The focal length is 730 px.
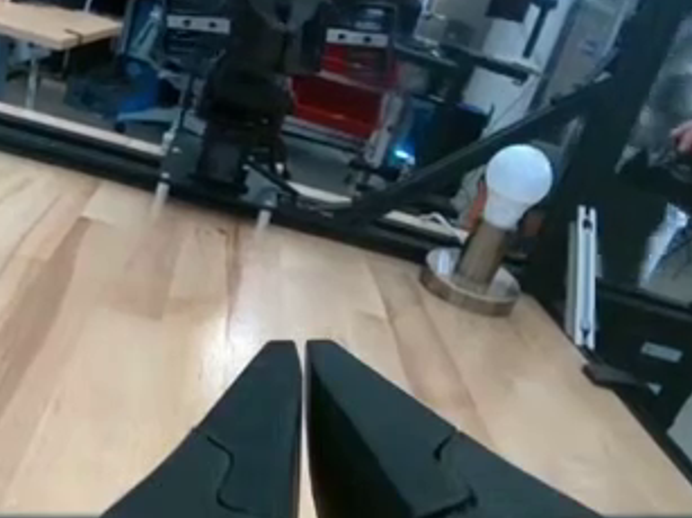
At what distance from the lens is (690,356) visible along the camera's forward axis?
33.88 inches

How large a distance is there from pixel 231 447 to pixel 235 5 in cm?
52.0

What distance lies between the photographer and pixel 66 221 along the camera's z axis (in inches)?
23.25

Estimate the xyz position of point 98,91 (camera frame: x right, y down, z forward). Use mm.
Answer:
(-906, -614, 2560)

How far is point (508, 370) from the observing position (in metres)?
0.61

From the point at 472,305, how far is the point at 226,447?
0.66 meters

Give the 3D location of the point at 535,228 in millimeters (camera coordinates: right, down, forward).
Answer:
(195, -32, 806)

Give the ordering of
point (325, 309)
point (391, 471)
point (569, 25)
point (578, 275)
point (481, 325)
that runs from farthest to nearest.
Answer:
point (569, 25) → point (578, 275) → point (481, 325) → point (325, 309) → point (391, 471)

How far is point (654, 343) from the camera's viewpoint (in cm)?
84.7

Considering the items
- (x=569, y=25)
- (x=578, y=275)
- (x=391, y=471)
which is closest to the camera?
(x=391, y=471)

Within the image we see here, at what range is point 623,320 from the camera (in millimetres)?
833

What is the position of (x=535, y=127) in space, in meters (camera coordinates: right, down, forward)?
(0.183, -0.131, 0.755)

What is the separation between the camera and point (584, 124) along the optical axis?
2.493ft

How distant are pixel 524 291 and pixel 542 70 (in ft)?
10.49

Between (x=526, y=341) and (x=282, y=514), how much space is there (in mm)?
650

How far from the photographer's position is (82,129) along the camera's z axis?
80.7 cm

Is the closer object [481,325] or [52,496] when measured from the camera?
[52,496]

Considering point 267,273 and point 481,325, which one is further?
point 481,325

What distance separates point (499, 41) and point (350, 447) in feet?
12.59

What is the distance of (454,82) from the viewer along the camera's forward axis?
3643 mm

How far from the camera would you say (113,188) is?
704mm

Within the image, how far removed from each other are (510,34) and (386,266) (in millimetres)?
3216

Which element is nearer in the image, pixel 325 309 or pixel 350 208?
pixel 325 309
